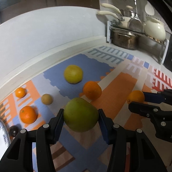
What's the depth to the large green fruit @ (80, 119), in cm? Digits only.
9.3
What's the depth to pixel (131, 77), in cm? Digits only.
22.9
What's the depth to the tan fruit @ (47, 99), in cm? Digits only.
16.0
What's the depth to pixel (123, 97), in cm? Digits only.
17.7
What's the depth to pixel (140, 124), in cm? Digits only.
12.5
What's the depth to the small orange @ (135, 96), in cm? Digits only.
11.6
